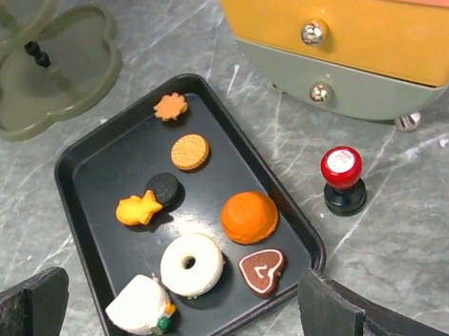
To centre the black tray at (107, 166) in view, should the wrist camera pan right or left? left
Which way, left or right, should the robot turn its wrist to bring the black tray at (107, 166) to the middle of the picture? left
